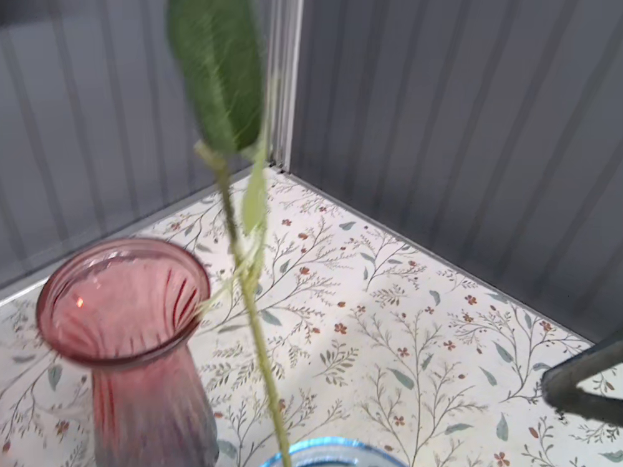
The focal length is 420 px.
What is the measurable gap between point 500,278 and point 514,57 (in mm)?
303

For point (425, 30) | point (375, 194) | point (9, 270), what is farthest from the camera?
point (375, 194)

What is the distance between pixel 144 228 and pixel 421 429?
46.0 cm

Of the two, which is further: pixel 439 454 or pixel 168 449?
pixel 439 454

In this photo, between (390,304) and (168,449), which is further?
(390,304)

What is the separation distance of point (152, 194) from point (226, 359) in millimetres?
319

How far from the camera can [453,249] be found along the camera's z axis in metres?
0.710

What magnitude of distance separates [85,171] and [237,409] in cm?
36.6

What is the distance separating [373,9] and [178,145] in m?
0.351

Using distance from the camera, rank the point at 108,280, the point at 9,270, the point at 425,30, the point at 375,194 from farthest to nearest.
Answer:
the point at 375,194
the point at 425,30
the point at 9,270
the point at 108,280

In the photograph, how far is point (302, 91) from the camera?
77.7cm

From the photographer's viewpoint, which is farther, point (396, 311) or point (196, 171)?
point (196, 171)

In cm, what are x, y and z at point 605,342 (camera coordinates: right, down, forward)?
(13.8, 4.9, 20.6)

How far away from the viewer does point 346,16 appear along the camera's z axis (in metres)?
0.664

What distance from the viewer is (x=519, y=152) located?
58.5 centimetres

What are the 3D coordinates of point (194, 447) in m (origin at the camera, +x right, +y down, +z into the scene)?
(-0.092, 0.157, 0.315)

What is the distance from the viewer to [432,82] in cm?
62.2

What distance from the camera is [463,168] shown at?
2.114 feet

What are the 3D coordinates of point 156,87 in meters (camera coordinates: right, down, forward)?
(-0.222, -0.193, 0.591)

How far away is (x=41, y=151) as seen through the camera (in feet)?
1.633

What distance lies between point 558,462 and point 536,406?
0.060 metres

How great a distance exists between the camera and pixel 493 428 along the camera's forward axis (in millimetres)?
449

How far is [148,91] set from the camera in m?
0.584
